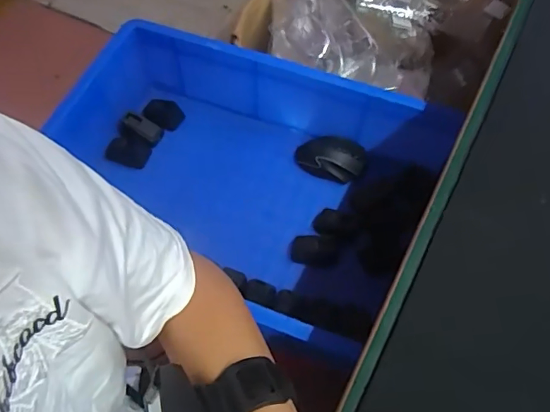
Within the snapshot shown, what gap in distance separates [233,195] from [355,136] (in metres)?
0.23

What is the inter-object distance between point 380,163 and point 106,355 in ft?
1.85

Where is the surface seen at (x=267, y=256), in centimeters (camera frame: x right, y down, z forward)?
(-1.2, 7.7, 73.0)

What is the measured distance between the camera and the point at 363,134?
30.46 inches

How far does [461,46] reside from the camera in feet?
3.09

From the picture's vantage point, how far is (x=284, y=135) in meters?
0.83

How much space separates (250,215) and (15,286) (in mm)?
561

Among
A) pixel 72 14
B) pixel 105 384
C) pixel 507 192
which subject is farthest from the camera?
pixel 72 14

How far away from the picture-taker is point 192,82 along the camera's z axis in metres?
0.85

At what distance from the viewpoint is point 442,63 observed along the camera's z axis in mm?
965

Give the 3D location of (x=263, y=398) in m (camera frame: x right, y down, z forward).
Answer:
(-0.007, 0.121, 0.299)

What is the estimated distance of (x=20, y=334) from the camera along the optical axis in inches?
9.48

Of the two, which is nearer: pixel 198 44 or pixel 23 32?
pixel 198 44

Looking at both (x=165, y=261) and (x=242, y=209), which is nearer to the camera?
(x=165, y=261)

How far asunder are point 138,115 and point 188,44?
5.98 inches

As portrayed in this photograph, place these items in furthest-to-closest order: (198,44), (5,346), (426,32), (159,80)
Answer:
(426,32) > (159,80) > (198,44) > (5,346)

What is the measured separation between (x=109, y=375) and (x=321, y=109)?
0.55m

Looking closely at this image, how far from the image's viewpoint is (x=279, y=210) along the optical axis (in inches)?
30.57

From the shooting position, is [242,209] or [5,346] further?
[242,209]

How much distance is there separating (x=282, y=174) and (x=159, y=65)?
0.965 feet

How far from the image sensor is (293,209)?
2.535ft

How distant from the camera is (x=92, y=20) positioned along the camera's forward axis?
1.77 meters

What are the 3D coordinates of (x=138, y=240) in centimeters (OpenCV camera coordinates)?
(-9.0, 2.3, 31.2)
